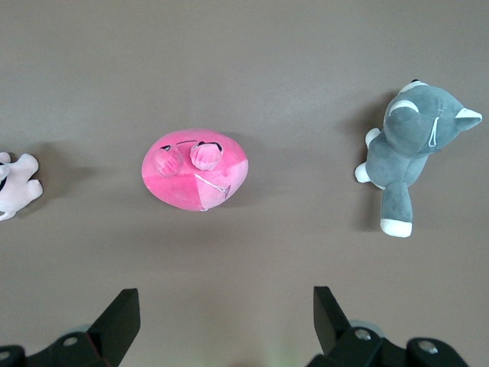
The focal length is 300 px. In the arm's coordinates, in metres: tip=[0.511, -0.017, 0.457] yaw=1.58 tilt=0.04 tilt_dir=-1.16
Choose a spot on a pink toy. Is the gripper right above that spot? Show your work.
Pink toy: at (194, 167)
Spot straight below the gripper: (246, 184)
Error right in the picture ≈ -0.079 m
Error up in the picture ≈ 0.047 m
Picture right, in the arm's axes = (cos(yaw), sin(yaw)) = (cos(1.58), sin(1.58)) = (-0.009, 1.000)
Picture up, in the arm's axes = (-sin(yaw), cos(yaw)) = (-1.000, -0.009)
Move = error right × picture right + error up × picture up = -0.079 × (-0.009, 1.000) + 0.047 × (-1.000, -0.009) = (-0.046, -0.079) m
Target = tip + move = (0.511, -0.017) + (-0.046, -0.079) = (0.465, -0.096) m
Length of the move = √((-0.046)² + (-0.079)²) = 0.091 m
Lined up (within 0.02 m)? 0.091 ≥ 0.02, so no
